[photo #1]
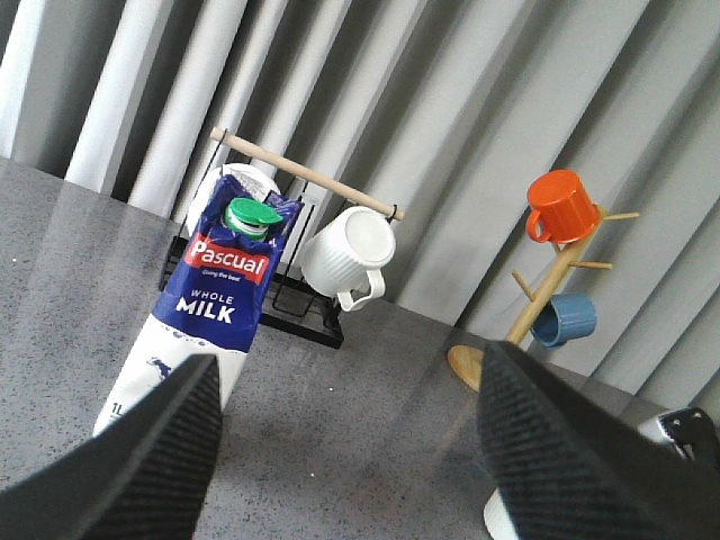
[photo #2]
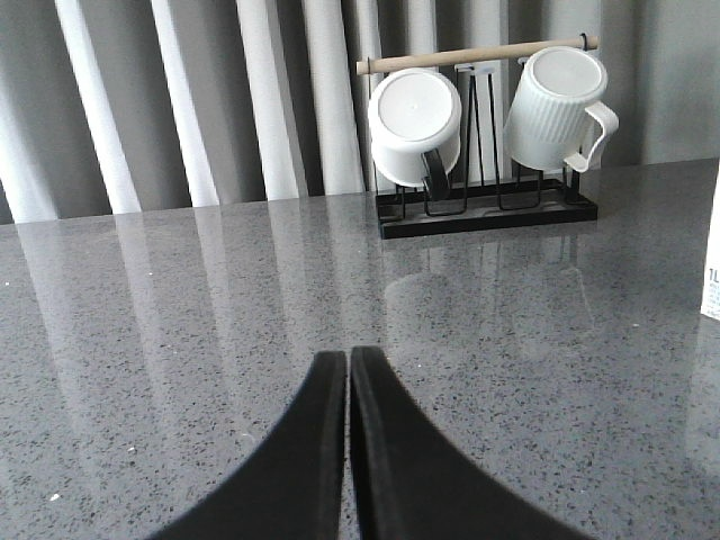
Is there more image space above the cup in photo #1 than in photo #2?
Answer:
Yes.
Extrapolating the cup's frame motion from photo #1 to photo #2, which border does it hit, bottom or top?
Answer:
Top.
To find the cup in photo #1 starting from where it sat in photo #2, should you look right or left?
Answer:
Left.
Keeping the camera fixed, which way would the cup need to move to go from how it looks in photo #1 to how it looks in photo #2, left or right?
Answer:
Right.
